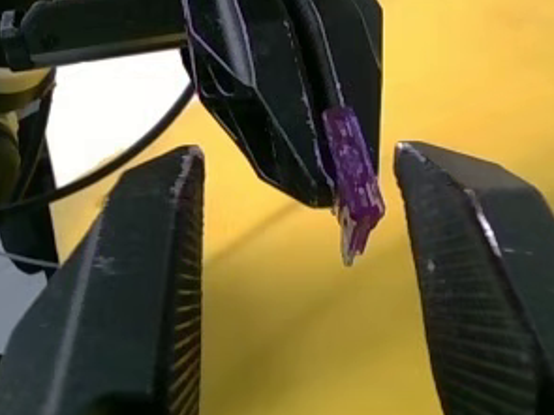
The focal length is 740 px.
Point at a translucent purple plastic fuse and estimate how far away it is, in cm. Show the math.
Location: (357, 188)
Edge pixels: (343, 108), (365, 243)
Size in the image = √((365 - 343)² + (243 - 108)²) = 137 px
Actual size ≈ 1.9 cm
Depth = focal length · actual size / size in the image = 740 · 1.9 / 137 = 10.3 cm
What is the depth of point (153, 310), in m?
0.06
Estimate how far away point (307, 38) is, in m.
0.12
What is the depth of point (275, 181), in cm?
10.8
